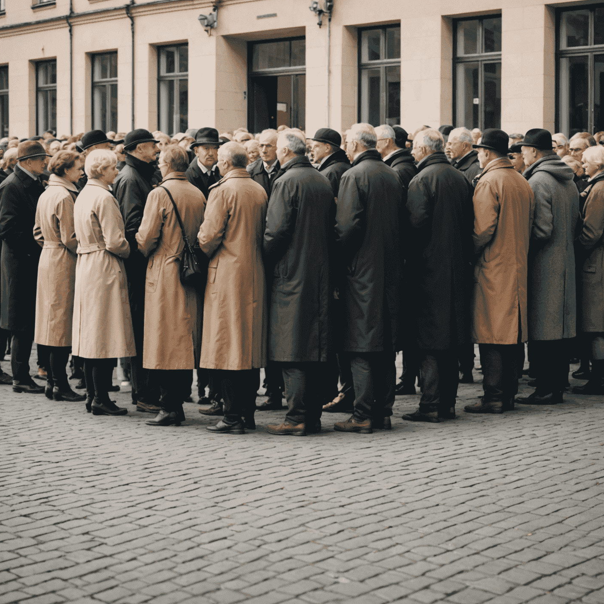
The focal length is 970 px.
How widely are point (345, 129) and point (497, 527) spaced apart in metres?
16.7

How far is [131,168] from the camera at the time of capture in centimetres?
839

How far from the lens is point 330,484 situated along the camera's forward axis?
19.4 ft

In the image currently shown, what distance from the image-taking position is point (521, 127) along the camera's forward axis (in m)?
18.4

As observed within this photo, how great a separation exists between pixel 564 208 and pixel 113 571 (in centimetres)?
560

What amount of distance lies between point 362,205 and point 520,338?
1.93 meters

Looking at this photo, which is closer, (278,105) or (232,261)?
(232,261)

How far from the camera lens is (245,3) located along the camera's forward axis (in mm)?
22795

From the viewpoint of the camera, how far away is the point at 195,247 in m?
7.54

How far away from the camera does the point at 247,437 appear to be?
7.36 meters

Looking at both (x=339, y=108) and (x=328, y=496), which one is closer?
(x=328, y=496)

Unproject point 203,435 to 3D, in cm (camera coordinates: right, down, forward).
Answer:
(-75, 102, 741)

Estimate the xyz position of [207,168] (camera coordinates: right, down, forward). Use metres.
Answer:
(-0.91, -1.29, 9.35)

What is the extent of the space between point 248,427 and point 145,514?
2367 millimetres

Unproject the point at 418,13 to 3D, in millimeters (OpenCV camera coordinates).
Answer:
(2379, -5864, 19733)

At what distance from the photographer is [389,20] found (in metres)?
20.4

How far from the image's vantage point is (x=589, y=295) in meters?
9.11

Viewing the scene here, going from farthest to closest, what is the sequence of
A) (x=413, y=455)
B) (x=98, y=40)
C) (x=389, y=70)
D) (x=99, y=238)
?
(x=98, y=40) → (x=389, y=70) → (x=99, y=238) → (x=413, y=455)

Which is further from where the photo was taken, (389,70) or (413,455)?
(389,70)

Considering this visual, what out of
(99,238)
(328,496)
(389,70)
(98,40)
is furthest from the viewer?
(98,40)

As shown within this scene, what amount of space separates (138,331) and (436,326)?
263cm

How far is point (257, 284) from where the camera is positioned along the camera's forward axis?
294 inches

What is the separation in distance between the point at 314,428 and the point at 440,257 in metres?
1.70
